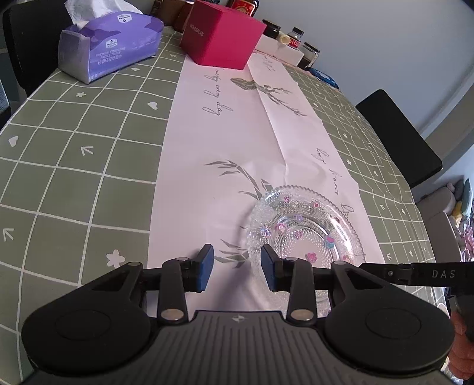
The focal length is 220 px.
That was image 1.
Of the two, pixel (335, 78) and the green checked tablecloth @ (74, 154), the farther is pixel (335, 78).
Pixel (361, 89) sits 0.821 meters from the camera.
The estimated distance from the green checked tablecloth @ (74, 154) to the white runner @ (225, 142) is 0.166 meters.
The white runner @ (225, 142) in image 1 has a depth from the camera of 0.252 meters.
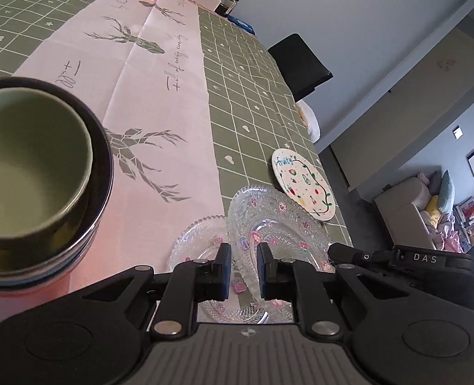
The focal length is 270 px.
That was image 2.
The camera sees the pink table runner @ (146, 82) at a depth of 0.365 meters.
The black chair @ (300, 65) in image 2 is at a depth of 0.819 meters.
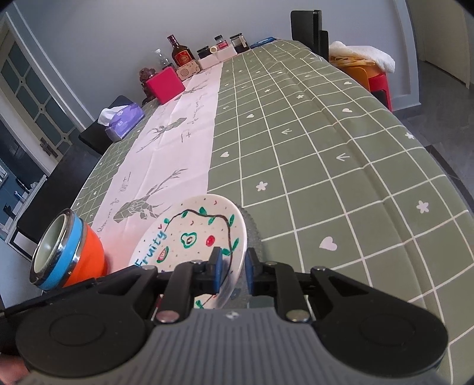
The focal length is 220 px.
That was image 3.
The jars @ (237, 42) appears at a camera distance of 0.890 meters.
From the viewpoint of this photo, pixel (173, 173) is 0.371 meters away.
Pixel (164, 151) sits 0.451 meters from the camera.
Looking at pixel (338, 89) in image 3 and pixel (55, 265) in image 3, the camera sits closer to pixel (55, 265) in image 3.
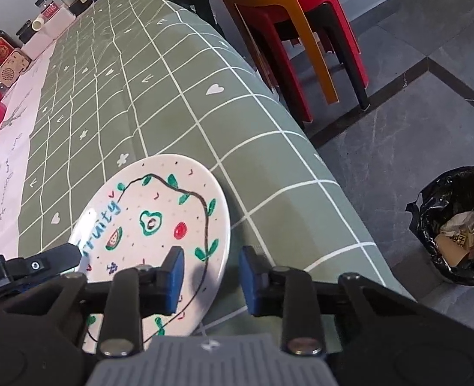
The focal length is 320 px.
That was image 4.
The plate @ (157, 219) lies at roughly 0.210 meters from the camera.
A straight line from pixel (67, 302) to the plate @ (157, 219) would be 0.142 meters long.
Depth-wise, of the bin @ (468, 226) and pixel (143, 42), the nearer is pixel (143, 42).
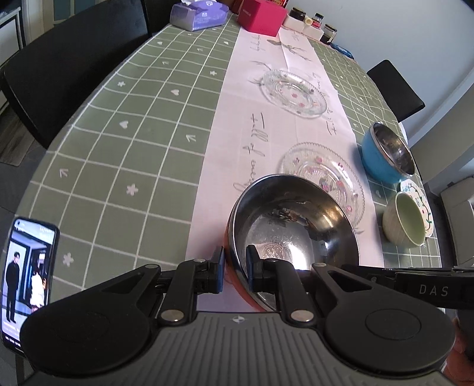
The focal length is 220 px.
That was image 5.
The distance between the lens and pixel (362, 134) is 0.447 meters.
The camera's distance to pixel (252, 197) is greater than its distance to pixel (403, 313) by 0.136 meters.
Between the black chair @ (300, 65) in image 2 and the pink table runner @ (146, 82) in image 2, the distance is 0.634 meters.
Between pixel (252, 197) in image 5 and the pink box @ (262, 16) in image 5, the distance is 0.684 meters.
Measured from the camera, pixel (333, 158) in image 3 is 0.232 meters away.
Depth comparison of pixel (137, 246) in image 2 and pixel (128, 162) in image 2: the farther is pixel (128, 162) in image 2.
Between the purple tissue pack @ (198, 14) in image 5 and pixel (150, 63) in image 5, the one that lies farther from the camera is the purple tissue pack @ (198, 14) in image 5.
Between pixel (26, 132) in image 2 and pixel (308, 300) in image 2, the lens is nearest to pixel (308, 300) in image 2.
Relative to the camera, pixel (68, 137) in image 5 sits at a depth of 0.229 meters.
